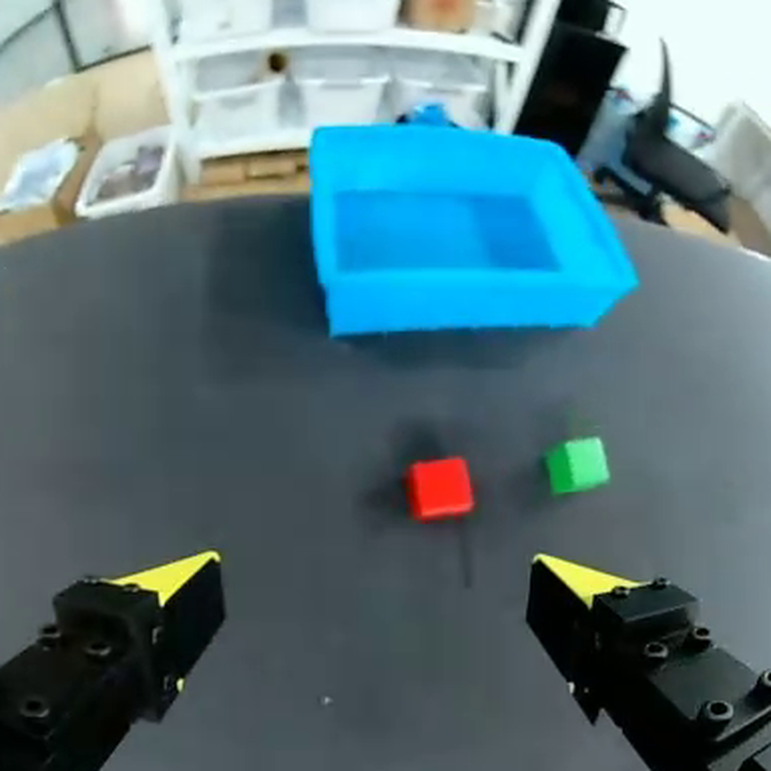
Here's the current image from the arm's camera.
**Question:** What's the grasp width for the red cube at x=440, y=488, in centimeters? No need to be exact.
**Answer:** Probably around 4 centimeters.

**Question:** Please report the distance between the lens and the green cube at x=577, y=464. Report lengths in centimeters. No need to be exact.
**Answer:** It's about 25 centimeters away.

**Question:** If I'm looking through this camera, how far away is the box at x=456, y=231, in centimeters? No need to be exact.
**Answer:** Roughly 35 centimeters.

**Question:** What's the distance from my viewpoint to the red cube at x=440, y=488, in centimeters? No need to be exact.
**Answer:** I'd say 24 centimeters.

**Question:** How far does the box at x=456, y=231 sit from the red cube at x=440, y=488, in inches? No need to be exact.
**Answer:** Best guess: 9 inches.

